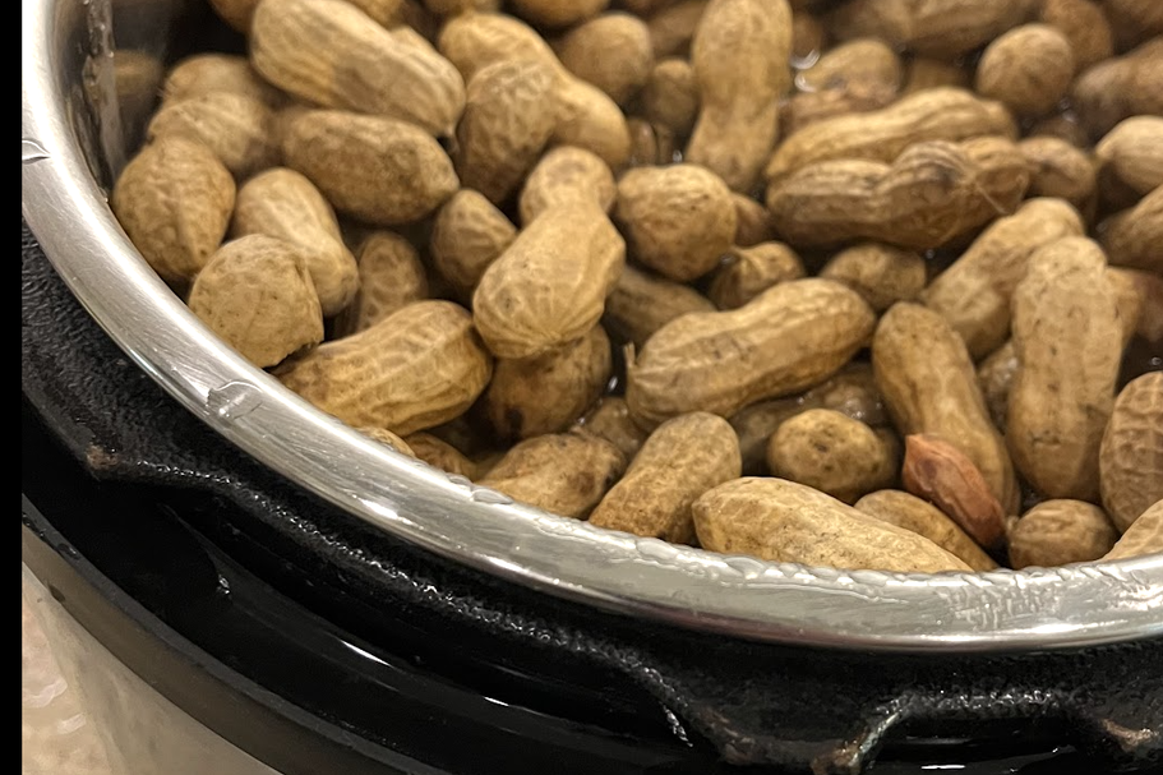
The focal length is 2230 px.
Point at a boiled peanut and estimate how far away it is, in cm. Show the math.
Position in the image: (810, 531)
Endpoints: (693, 506), (965, 566)
Span in the image = sqrt((965 - 693)^2 + (566 - 506)^2) = 279 px
Physical span: about 4.2 cm
Depth = focal length * physical span / span in the image = 2230 * 4.2 / 279 = 33.6 cm
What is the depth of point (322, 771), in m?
0.31
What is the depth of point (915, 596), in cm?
29.5
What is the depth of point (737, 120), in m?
0.43
